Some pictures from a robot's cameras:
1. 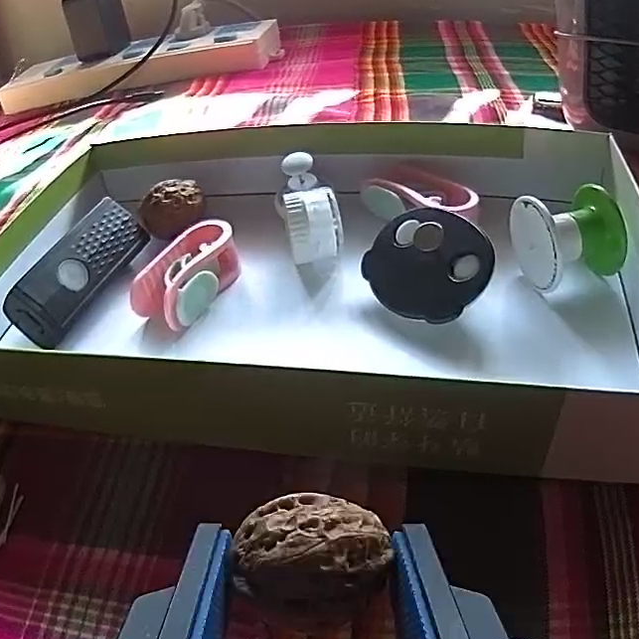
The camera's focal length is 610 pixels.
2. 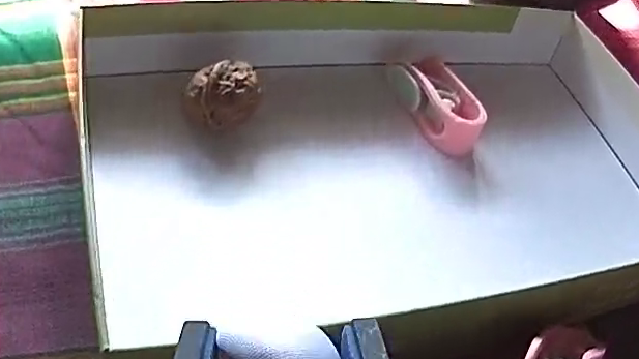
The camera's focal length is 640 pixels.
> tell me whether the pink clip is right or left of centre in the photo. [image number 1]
Left
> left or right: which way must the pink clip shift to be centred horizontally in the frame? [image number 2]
Left
